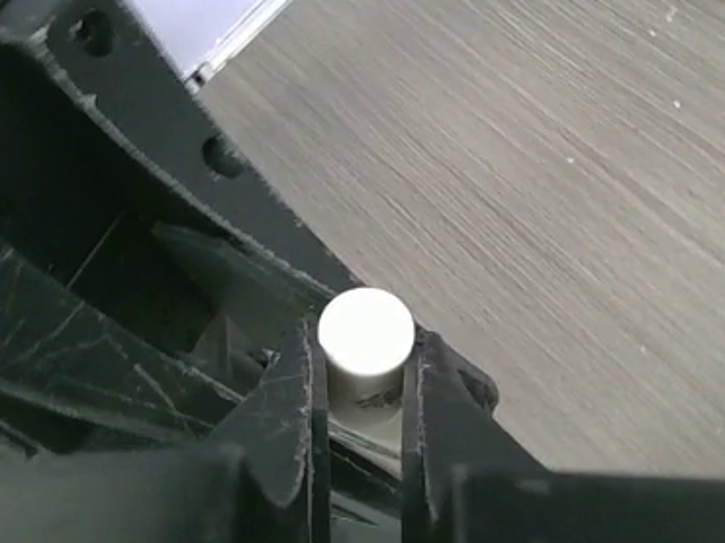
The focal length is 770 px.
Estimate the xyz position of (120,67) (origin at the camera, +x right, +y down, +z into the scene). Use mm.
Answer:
(-43, -36, 136)

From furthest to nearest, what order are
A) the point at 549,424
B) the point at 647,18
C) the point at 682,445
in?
the point at 647,18
the point at 549,424
the point at 682,445

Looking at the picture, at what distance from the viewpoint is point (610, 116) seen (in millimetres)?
476

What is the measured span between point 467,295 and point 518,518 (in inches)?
17.21

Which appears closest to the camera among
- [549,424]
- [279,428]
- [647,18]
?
[279,428]

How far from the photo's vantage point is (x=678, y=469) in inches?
15.67

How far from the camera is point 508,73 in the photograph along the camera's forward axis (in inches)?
20.22

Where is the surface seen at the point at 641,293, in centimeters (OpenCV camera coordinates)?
(16.0, 1.2, 43.4)

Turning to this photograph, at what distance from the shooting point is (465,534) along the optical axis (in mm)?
39

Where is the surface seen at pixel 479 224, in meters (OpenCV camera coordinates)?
(0.074, -0.030, 0.485)

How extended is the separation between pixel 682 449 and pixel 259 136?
0.36 metres

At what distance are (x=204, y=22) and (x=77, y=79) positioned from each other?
0.57 metres

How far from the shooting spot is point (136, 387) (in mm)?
136

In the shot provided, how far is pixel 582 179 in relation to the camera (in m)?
0.47

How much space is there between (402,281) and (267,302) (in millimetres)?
324

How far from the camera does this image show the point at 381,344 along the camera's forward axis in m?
0.14

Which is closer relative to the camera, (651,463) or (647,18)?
(651,463)

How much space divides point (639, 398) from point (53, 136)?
35.6 cm

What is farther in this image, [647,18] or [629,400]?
[647,18]

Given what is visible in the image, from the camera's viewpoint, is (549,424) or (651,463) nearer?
(651,463)

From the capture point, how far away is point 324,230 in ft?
1.73

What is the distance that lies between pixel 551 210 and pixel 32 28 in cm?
38.5

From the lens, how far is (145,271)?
17.4 cm
